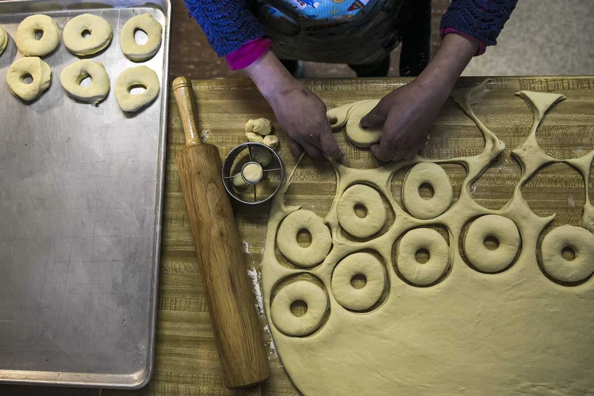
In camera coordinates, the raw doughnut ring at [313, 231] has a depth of 69 cm.
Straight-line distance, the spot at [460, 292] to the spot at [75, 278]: 56 cm.
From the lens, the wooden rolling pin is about 65 cm away.
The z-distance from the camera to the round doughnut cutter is 67 cm.
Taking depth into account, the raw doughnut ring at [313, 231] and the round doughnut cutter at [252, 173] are 12 cm apart.
